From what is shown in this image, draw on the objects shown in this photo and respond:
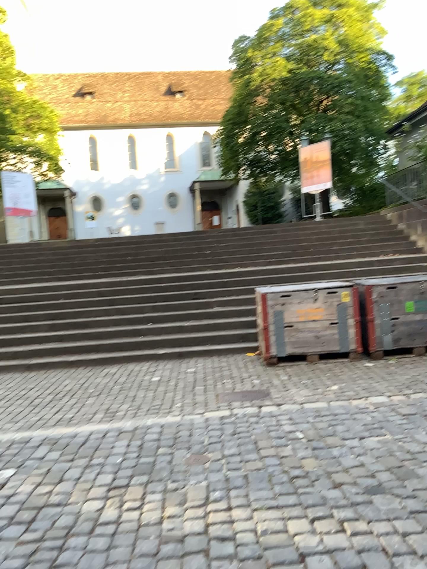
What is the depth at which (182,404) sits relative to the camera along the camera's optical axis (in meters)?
4.89

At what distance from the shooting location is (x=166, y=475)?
3207 millimetres

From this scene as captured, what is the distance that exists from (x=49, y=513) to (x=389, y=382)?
3486 millimetres

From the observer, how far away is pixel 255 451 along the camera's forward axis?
353 centimetres

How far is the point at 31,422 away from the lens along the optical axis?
4.58 m

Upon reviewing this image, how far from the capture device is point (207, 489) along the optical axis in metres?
2.96

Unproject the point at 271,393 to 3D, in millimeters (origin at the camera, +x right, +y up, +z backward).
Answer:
(618, -1212, -4980)

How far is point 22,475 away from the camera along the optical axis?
3.37m

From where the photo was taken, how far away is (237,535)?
2.36 meters

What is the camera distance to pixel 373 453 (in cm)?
327

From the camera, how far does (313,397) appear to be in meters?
4.68

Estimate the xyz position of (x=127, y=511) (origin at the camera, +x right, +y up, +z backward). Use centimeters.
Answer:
(-50, -135, -274)

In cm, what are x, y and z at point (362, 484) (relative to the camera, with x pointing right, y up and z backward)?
(89, -123, -282)

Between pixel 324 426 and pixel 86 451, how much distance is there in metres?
1.94
